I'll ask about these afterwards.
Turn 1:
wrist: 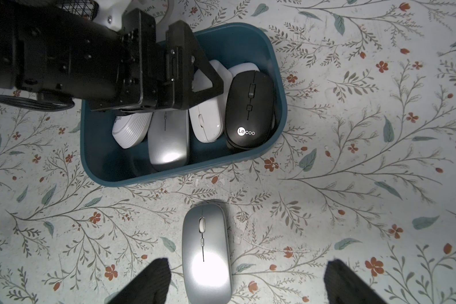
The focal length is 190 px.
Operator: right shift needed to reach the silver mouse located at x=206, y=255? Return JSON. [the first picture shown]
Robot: {"result": false}
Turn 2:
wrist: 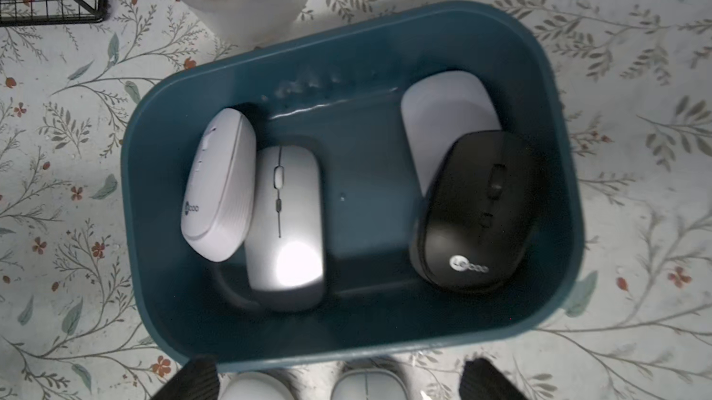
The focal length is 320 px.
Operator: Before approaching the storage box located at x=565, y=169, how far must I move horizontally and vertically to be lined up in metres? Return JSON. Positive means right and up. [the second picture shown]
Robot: {"right_m": 0.107, "up_m": 0.027}
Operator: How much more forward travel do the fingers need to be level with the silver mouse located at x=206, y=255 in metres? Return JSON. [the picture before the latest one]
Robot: {"result_m": 0.090}
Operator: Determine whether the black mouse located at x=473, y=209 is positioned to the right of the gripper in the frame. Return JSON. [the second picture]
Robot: {"result": true}
